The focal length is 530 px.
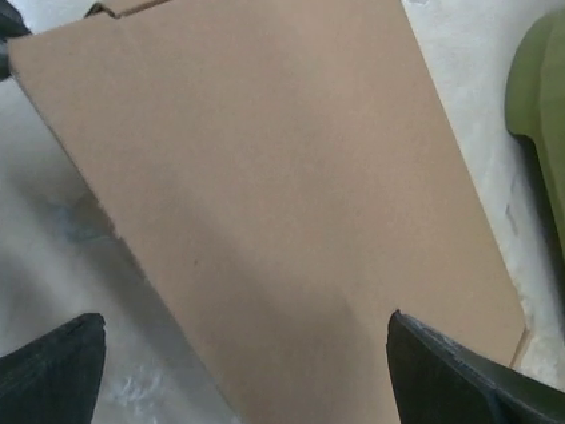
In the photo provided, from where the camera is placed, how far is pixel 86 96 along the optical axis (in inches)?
4.62

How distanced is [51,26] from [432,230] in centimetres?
16.2

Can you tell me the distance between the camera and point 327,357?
15.8cm

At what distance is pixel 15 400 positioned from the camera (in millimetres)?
85

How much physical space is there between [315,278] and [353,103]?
0.208 feet

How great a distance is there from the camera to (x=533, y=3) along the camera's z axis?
0.949ft

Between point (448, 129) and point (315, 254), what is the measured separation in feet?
0.331

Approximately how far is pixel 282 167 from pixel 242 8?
0.152ft

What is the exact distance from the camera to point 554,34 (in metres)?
0.258

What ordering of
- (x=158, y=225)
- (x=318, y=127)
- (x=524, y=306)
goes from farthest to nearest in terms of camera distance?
1. (x=524, y=306)
2. (x=318, y=127)
3. (x=158, y=225)

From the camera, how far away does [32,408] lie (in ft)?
0.301

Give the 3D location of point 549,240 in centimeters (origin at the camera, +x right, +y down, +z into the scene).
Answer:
(15.0, 1.6, 30.3)

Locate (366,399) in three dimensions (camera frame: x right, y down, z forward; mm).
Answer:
(27, 61, 168)

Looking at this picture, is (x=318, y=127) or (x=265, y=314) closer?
(x=265, y=314)

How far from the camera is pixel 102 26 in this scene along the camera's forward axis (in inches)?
4.83

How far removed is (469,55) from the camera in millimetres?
273

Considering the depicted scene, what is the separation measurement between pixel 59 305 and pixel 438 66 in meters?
0.205

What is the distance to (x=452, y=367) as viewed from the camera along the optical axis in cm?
9.9

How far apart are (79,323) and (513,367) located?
0.205 metres

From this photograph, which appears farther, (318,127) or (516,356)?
(516,356)

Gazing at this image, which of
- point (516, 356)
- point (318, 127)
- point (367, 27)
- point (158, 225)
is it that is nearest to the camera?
point (158, 225)

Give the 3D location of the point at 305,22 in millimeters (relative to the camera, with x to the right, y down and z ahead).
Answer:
(7, -59, 171)

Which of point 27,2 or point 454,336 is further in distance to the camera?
point 454,336
